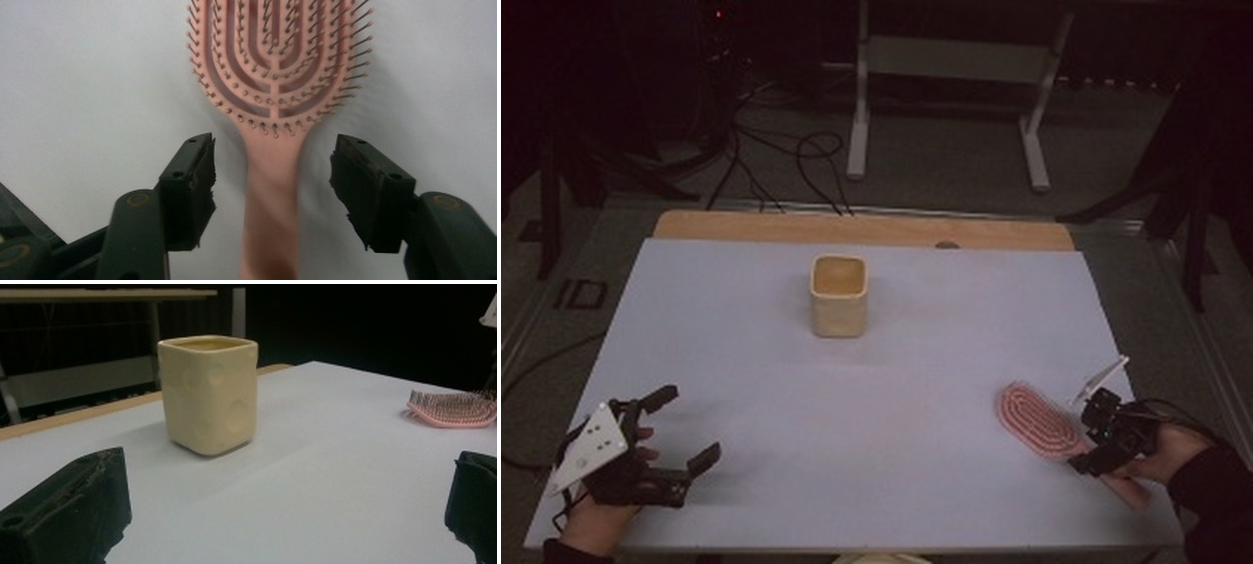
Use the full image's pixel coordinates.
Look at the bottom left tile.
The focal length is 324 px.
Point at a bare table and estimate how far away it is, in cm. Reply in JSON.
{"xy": [314, 516], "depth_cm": 25.9}
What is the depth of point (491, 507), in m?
0.074
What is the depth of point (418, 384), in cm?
61.3
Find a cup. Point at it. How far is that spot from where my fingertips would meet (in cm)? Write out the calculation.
Where the fingertips would meet: pixel (284, 471), depth ≈ 11.4 cm
Cup: pixel (210, 393), depth ≈ 30.1 cm
Ahead = object depth - fingertip depth = 30.1 - 11.4 = 18.7 cm
Right of the fingertips ≈ -5.3 cm
Down from the fingertips ≈ -6.0 cm
Total distance = √(ahead² + right² + down²) = √(18.7² + (-5.3)² + (-6.0)²) = 20.3 cm
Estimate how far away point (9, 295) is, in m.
1.116
